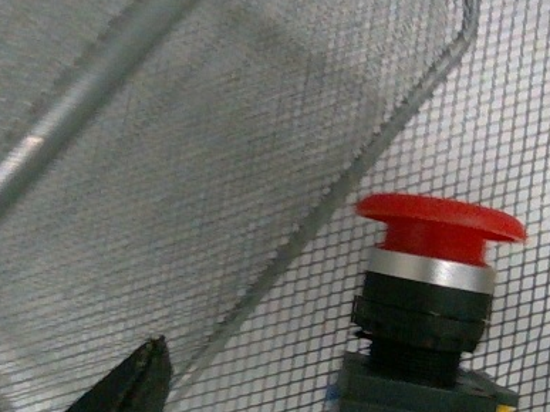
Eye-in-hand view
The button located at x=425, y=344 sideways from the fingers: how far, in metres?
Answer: right 0.016 m
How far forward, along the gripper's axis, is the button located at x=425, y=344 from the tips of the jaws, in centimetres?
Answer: 1.0 cm
